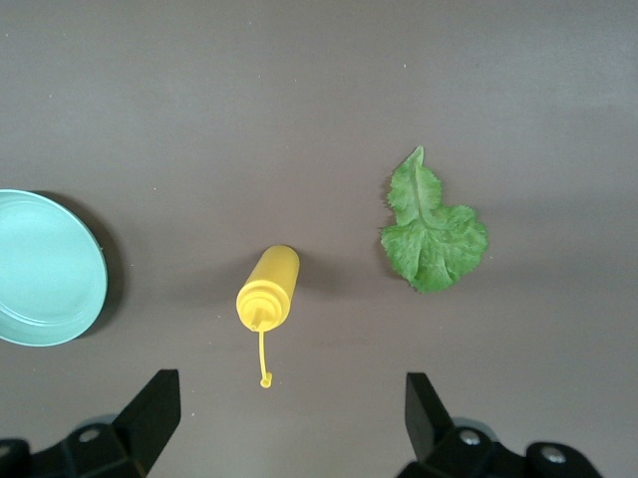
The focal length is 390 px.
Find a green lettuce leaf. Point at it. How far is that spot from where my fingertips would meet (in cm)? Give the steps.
Where the fingertips would meet: pixel (296, 381), depth: about 16.4 cm
Green lettuce leaf: pixel (435, 244), depth: about 45.8 cm
Ahead = object depth - fingertip depth = 45.8 - 16.4 = 29.4 cm
Right of the fingertips: about 14.5 cm
Down from the fingertips: about -5.5 cm
Total distance = sqrt(ahead^2 + right^2 + down^2) = sqrt(29.4^2 + 14.5^2 + (-5.5)^2) = 33.2 cm
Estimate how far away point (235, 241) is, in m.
0.472
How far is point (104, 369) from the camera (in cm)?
52.2
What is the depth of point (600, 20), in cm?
40.4
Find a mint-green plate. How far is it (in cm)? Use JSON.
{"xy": [52, 259], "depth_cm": 47.6}
